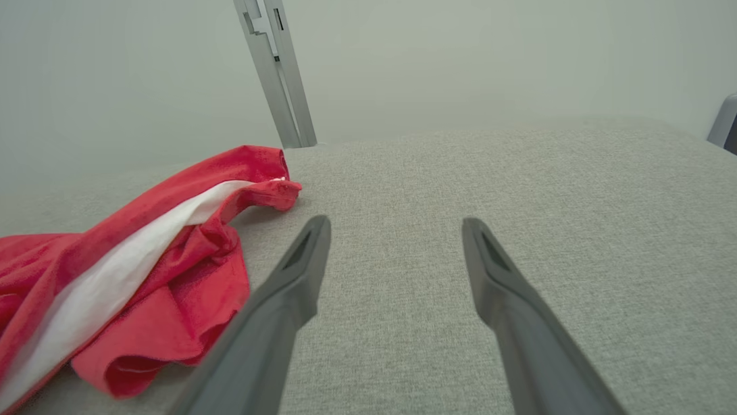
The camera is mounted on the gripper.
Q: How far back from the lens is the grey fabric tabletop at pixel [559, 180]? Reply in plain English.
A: The range from the camera to the grey fabric tabletop at pixel [559, 180] is 0.278m.
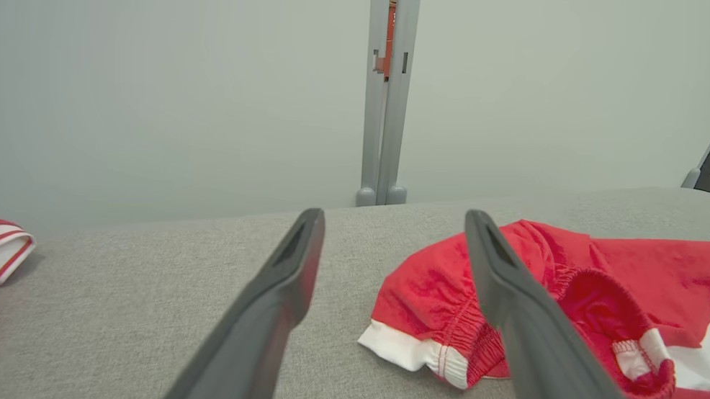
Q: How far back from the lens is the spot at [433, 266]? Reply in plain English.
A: The range from the camera to the spot at [433, 266] is 0.230m.
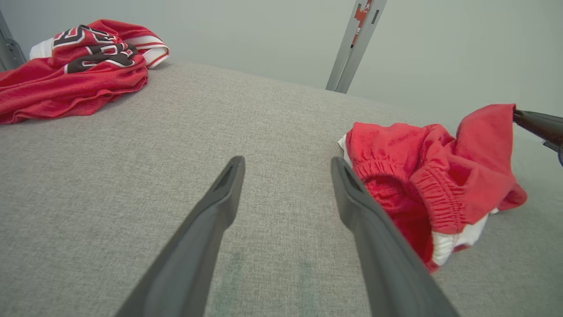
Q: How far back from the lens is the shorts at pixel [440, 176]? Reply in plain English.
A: The range from the camera to the shorts at pixel [440, 176] is 0.146m.
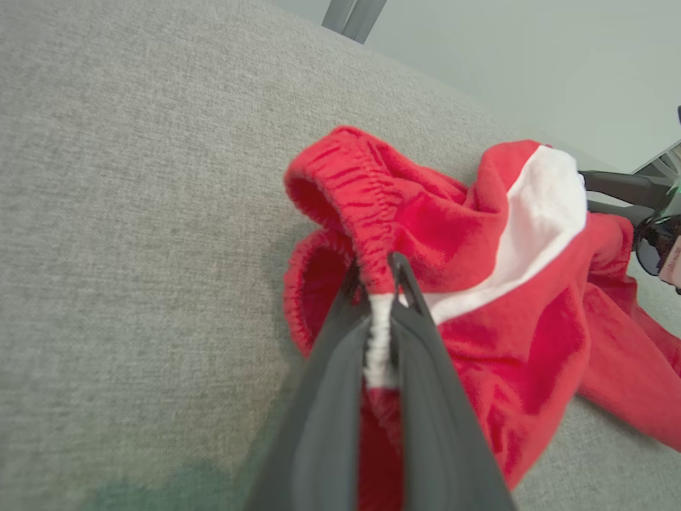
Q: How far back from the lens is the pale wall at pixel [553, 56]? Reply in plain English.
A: The range from the camera to the pale wall at pixel [553, 56] is 0.596m.
